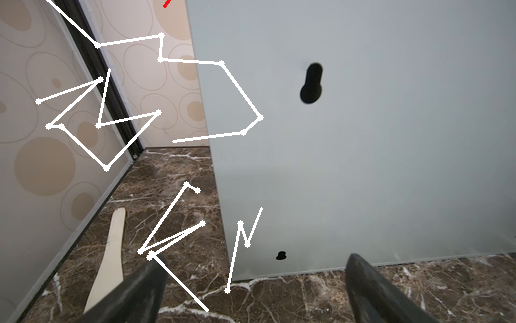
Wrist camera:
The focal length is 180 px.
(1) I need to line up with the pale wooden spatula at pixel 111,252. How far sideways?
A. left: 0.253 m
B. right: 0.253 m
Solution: A
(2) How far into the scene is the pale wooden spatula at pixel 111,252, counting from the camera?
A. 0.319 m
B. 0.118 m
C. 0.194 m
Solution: A
